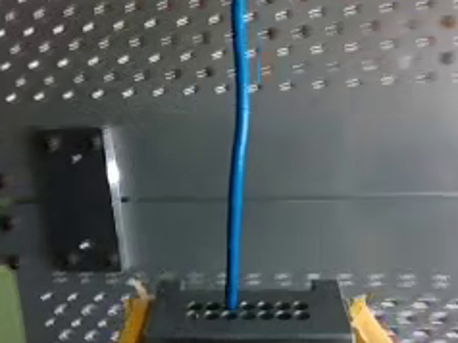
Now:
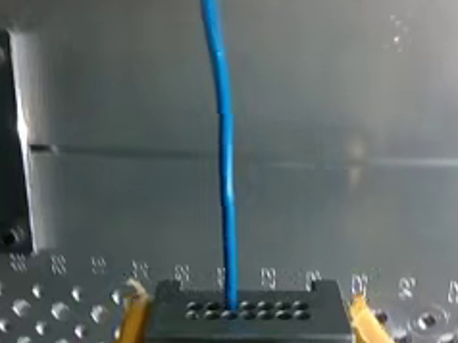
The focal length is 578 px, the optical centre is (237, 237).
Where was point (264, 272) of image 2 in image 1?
[277, 275]
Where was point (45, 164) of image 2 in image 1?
[130, 210]
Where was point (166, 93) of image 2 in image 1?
[208, 159]
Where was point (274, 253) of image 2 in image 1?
[286, 260]
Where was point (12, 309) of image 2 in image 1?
[109, 312]
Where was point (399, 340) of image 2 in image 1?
[376, 314]
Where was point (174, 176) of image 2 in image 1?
[216, 213]
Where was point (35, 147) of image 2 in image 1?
[123, 199]
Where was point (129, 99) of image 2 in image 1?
[184, 164]
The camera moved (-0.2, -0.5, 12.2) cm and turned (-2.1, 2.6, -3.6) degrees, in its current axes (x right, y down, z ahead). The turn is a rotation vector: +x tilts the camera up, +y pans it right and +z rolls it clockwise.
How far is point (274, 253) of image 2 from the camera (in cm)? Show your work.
In image 1: (286, 260)
Lens distortion: small
Corrected for the turn = (286, 260) rotated by (2.1, -2.6, 3.6) degrees = (259, 241)
Shift in x = 259 - 274 = -15 px
Pixels from centre = 259 - 237 = 22 px
Depth = (focal length × move right - pixels from centre × move ahead) / shift = (578 × (-0.2) - 22 × 12.2) / (-15) = (-115.6 - 268.4) / (-15) = -384 / (-15) = 25.6 cm
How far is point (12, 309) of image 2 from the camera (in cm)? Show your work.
In image 1: (109, 312)
Lens distortion: small
Corrected for the turn = (109, 312) rotated by (2.1, -2.6, 3.6) degrees = (78, 282)
Shift in x = 78 - 12 = 66 px
Pixels from centre = 78 - 237 = -159 px
Depth = (focal length × move right - pixels from centre × move ahead) / shift = (578 × (-0.2) - (-159) × 12.2) / 66 = (-115.6 - (-1939.8)) / 66 = 1824.2 / 66 = 27.6 cm
